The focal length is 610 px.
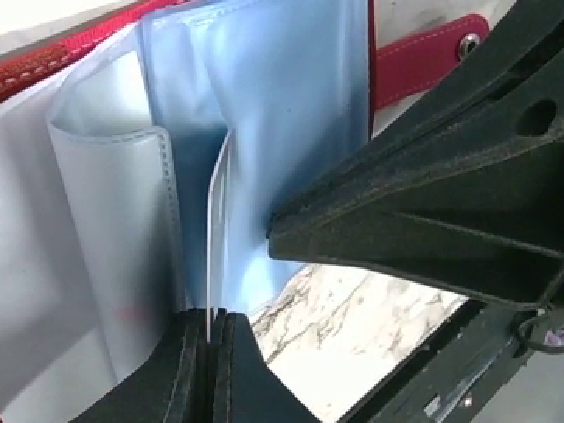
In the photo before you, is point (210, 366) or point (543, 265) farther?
point (543, 265)

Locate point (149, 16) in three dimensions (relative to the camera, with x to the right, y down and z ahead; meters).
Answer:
(-0.029, -0.042, 0.134)

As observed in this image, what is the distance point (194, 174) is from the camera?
0.502ft

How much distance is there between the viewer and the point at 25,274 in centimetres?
13.6

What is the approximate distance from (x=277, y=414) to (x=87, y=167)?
68 mm

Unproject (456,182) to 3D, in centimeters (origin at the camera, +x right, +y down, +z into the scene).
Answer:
(4.4, -0.7, 15.9)

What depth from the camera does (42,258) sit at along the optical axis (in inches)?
5.42

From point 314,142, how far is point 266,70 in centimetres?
3.2

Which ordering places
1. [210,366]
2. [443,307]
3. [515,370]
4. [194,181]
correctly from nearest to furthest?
[210,366]
[194,181]
[443,307]
[515,370]

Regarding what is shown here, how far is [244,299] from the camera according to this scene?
183 mm

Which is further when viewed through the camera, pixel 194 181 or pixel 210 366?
pixel 194 181

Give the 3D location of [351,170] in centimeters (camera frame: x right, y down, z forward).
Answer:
(1.9, -1.1, 17.0)

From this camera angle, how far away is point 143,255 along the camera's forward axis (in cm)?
13.5

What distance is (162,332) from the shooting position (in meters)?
0.14

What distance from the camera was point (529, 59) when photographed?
147 mm

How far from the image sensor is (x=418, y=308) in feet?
1.04

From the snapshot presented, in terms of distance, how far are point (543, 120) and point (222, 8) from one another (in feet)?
0.25

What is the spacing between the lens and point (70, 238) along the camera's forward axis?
14.1 cm

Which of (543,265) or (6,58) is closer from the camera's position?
(6,58)

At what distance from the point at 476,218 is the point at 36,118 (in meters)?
0.11

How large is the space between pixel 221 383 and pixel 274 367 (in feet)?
0.48

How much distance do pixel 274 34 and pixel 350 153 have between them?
0.178ft

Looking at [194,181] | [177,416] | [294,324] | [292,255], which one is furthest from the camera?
[294,324]
